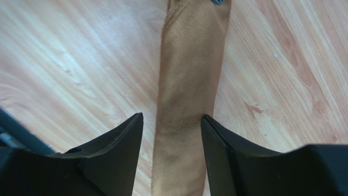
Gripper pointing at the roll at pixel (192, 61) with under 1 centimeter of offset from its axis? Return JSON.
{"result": false}
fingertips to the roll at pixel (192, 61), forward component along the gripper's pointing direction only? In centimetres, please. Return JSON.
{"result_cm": 3.9}
